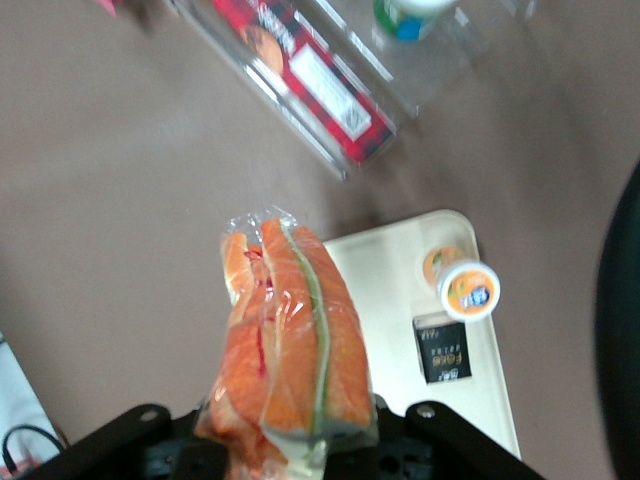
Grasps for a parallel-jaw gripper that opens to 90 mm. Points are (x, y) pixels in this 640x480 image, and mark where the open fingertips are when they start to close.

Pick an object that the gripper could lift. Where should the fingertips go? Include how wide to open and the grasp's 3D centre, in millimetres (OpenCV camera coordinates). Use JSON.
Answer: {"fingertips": [[432, 310], [491, 257]], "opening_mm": 76, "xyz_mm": [134, 43, 376]}

